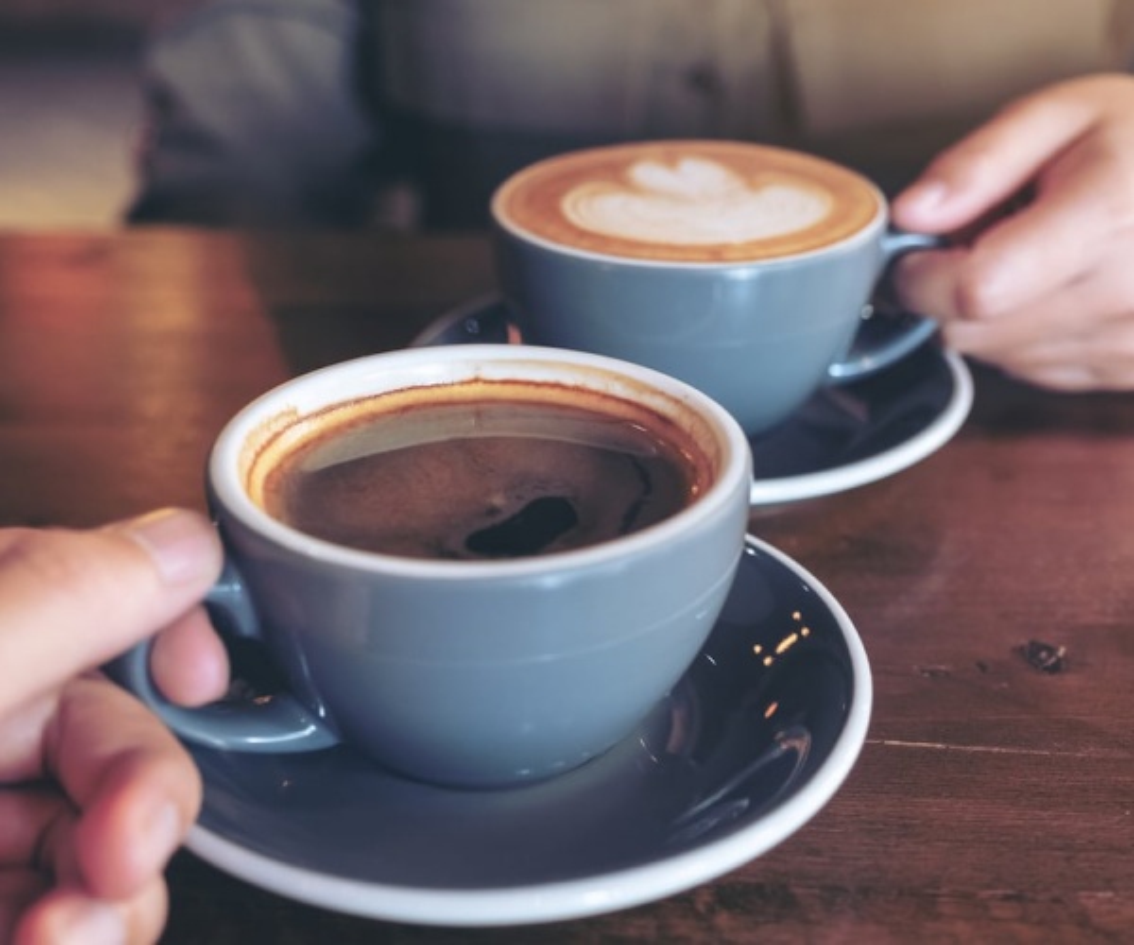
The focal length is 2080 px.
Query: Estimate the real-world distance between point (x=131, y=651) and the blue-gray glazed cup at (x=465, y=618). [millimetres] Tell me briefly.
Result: Just about 62 millimetres.
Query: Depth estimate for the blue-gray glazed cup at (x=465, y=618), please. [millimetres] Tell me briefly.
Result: Estimated at 341 millimetres.
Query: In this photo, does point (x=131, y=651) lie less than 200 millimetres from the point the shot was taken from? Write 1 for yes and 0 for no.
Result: 0
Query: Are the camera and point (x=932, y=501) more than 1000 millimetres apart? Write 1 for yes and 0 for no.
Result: 0
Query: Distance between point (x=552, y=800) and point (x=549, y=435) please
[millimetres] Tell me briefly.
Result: About 75 millimetres, straight-line.
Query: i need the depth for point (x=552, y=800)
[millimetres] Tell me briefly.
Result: Roughly 371 millimetres.
